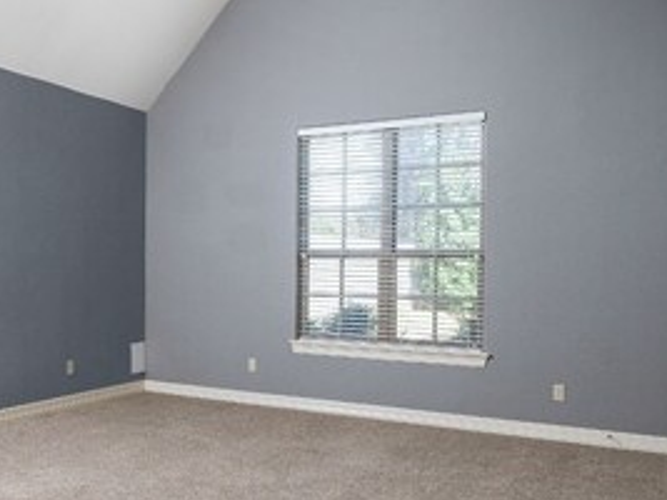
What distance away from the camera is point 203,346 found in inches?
260

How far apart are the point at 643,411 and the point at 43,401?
13.6ft

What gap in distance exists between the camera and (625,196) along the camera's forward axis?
5.45m

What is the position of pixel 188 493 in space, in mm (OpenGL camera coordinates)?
(-744, -1239, -3847)

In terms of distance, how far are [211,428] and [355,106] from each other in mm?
2687

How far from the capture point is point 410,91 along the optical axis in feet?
19.6

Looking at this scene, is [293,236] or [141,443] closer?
[141,443]

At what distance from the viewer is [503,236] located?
18.8 feet

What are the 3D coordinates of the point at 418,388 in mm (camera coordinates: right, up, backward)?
(578, -1017, -5882)

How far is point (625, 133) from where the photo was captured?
5.46m

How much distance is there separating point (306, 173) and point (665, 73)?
2527 millimetres

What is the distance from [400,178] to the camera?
6.07 metres

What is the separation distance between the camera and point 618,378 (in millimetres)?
5441

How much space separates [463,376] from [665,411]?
1.22 meters

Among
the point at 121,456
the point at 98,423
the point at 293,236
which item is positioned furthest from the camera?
the point at 293,236

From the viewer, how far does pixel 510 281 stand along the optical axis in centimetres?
571

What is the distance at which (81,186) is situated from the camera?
6.05 m

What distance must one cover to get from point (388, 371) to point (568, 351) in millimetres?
1232

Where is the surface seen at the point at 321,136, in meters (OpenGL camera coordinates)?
(-0.13, 0.91, -6.27)

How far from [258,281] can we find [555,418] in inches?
94.8

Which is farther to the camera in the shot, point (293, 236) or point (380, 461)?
point (293, 236)

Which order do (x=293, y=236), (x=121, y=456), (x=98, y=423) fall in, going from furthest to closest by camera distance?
(x=293, y=236), (x=98, y=423), (x=121, y=456)

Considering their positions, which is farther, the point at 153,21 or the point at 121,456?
the point at 153,21
